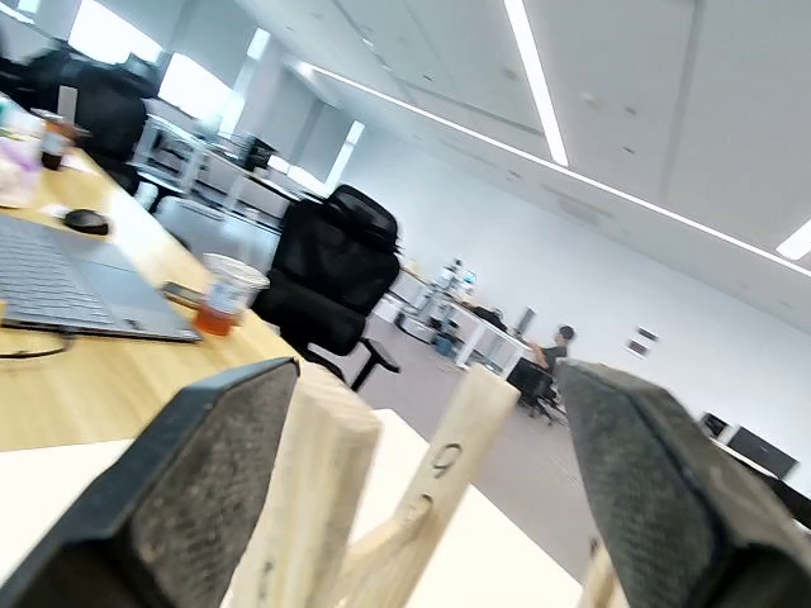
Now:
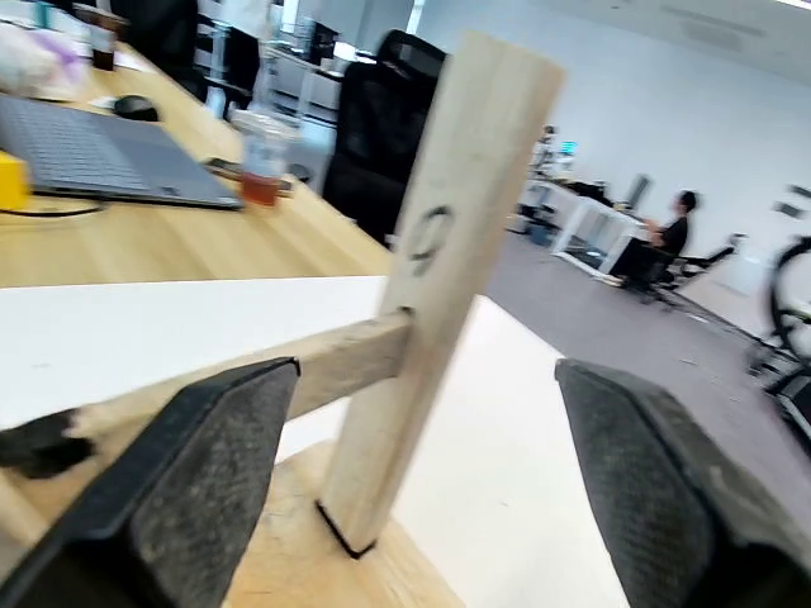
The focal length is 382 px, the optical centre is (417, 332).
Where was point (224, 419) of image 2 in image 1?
on the gripper
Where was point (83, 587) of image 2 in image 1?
on the gripper
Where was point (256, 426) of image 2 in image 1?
on the gripper
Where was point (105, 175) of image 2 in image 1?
[68, 306]
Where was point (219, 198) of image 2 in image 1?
[179, 331]
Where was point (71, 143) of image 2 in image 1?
[31, 265]
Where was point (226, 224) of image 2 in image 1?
[184, 359]
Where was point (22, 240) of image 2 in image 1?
out of view
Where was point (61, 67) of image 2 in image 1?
[17, 176]
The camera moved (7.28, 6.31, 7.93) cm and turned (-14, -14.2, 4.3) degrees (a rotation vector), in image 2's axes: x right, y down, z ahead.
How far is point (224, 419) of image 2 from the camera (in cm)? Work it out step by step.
Match in image 1: it moves with the camera, so can't triangulate
Depth by eye ≈ 6.6 cm
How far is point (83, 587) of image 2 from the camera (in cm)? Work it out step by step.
Match in image 1: it moves with the camera, so can't triangulate
Depth by eye ≈ 4.5 cm
